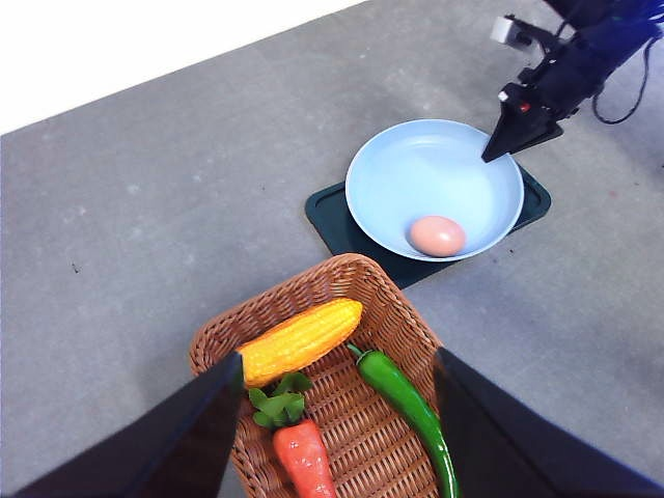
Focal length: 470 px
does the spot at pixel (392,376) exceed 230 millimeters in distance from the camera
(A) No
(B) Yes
B
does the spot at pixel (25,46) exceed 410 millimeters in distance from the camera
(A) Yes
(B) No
A
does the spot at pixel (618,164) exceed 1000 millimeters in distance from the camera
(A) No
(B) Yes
A
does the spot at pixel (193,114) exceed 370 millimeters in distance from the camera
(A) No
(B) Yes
B
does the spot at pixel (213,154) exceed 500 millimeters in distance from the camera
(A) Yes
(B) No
A
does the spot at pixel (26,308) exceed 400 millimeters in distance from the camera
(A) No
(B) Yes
B
